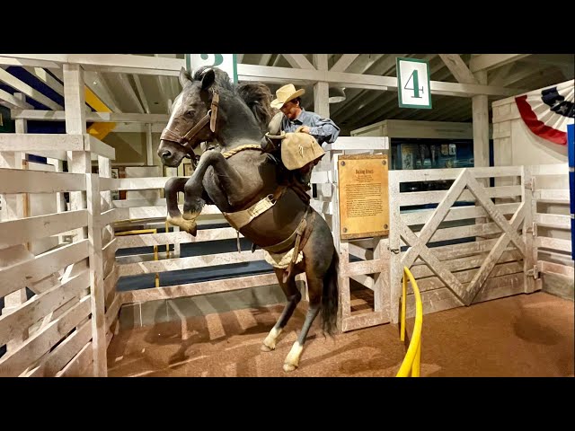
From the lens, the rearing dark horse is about 2.7 m away.
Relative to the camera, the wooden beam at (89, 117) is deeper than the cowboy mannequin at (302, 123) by 1.4 m.
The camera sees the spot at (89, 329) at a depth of 3.2 m.
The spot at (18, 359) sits 2.3 m from the camera.
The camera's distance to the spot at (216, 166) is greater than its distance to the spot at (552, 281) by 0.8 m.
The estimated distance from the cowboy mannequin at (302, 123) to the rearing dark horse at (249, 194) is 0.8 m.
